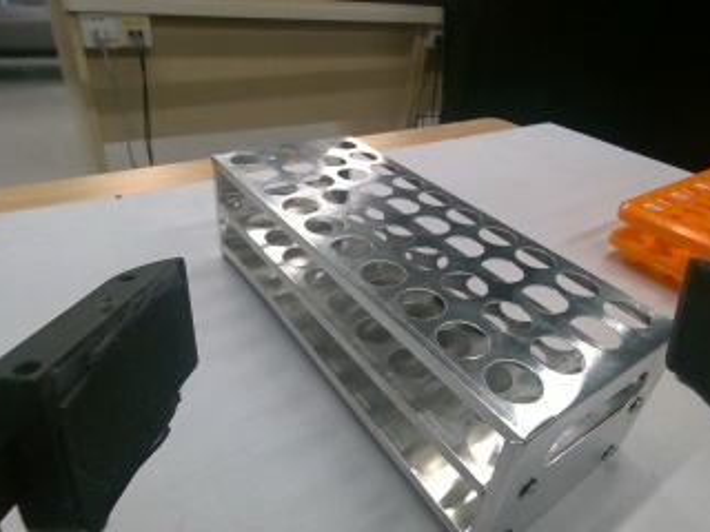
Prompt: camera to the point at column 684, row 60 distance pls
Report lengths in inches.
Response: 41.3

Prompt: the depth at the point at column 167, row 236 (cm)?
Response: 35.6

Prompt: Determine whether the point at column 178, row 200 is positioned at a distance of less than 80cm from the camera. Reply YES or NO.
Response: YES.

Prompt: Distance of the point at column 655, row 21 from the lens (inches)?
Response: 42.7

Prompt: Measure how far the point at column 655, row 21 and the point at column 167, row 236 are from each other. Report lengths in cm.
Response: 124.3

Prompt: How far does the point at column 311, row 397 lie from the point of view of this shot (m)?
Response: 0.235

